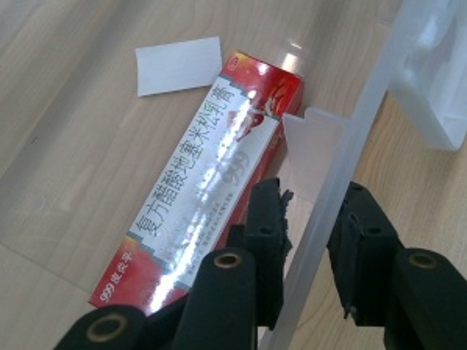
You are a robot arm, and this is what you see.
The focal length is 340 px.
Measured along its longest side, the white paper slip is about five centimetres.
